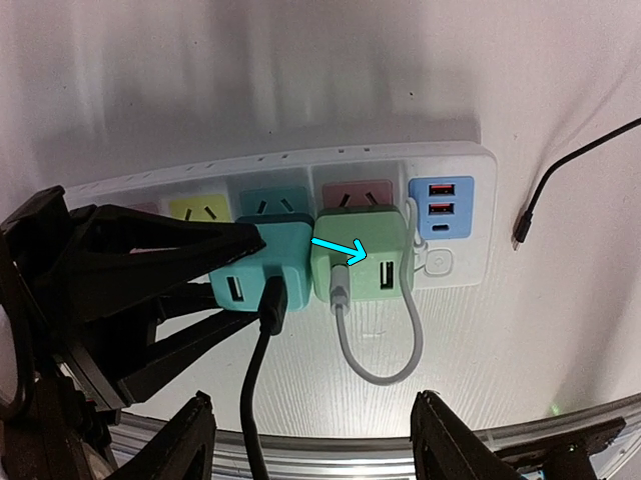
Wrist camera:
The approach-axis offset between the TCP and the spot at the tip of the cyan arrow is 0.052 m.
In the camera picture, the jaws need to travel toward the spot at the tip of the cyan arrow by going up.
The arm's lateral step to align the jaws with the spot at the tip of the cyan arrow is 0.020 m right.
